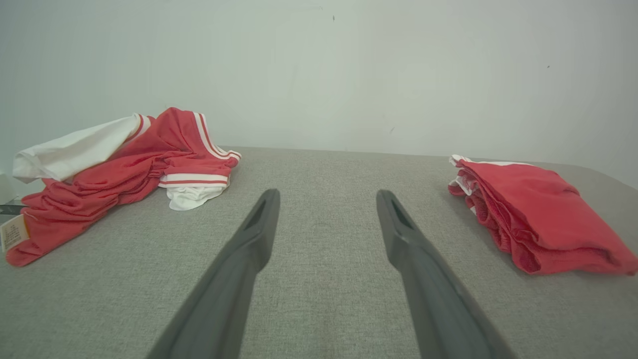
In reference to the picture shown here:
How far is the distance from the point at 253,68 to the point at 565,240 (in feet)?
2.055

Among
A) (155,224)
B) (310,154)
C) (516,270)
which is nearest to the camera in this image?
(516,270)

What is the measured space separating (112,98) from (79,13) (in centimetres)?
19.0

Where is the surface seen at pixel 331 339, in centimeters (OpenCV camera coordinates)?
(0.9, 11.3, 18.1)

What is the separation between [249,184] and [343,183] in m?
0.133

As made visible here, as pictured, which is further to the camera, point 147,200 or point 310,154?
point 310,154

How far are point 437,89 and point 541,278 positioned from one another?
0.514 m

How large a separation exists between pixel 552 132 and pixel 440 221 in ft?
2.220

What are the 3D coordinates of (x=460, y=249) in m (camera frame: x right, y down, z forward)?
(0.151, 0.063, 0.257)

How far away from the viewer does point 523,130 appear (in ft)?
2.179

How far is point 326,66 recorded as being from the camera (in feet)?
1.874

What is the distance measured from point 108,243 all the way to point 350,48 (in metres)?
0.573

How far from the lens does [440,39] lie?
1.802 ft

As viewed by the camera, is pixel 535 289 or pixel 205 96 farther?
pixel 205 96

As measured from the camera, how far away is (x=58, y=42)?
52.3 cm

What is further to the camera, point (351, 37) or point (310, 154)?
point (351, 37)

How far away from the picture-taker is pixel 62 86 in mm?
571

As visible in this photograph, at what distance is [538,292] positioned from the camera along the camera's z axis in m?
0.221

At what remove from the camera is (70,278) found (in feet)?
0.679

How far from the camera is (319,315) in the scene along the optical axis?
0.195m

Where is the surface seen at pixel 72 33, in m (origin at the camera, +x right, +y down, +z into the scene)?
(-0.574, -0.366, 0.515)

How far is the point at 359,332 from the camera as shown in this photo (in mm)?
186

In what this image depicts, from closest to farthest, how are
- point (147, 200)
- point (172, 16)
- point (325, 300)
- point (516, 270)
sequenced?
point (325, 300) < point (516, 270) < point (147, 200) < point (172, 16)
